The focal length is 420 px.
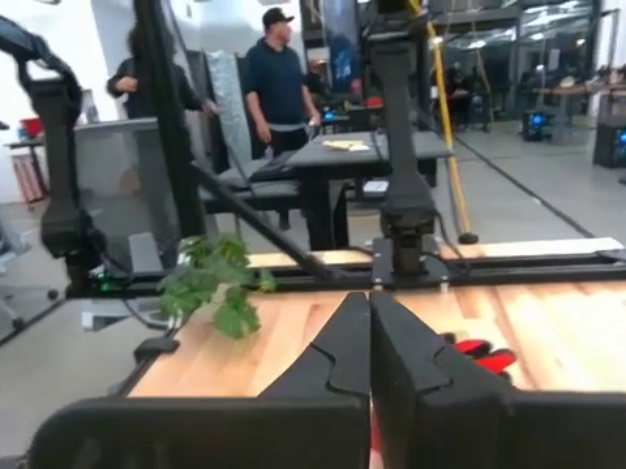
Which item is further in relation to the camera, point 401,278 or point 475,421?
point 401,278

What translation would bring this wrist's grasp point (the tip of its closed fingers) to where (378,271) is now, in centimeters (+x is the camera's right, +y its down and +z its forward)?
(10.0, 4.5, 61.5)

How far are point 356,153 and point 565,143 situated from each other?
608.5 cm

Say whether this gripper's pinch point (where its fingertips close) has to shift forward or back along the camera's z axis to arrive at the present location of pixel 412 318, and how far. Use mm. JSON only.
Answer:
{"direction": "back", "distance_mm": 23}

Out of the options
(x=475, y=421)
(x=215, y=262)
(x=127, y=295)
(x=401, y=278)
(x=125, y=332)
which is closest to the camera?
(x=475, y=421)

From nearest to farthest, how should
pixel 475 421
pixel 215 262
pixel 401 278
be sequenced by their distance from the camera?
pixel 475 421, pixel 215 262, pixel 401 278

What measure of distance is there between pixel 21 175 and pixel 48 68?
5.596 m

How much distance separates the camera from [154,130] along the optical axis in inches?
51.74

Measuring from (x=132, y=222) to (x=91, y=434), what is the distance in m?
1.486

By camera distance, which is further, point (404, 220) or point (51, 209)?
point (51, 209)

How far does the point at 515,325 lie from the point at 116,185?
1.221 m

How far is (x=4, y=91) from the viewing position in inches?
187.82

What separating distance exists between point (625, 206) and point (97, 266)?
4.124 meters

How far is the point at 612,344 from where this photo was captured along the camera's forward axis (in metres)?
0.506

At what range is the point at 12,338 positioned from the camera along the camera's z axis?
2.415 m

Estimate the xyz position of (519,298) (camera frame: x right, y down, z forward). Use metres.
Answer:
(0.317, 0.099, 0.634)

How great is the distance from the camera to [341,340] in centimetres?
7.5

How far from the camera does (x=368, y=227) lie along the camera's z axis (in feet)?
11.077

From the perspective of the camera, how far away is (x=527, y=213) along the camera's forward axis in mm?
3632

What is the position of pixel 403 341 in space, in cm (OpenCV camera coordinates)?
(1.6, 1.9, 7.5)

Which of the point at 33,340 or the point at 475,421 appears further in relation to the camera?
the point at 33,340

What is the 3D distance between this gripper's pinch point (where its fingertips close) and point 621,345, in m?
0.549

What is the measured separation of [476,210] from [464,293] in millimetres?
3409

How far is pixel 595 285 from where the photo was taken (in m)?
0.646

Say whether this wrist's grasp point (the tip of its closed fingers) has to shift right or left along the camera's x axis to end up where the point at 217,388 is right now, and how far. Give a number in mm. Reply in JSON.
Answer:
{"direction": "left", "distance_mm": 130}

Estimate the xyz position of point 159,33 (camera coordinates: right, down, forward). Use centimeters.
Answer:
(-22.4, -29.5, 62.3)

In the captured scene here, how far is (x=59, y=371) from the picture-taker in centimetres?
205.4
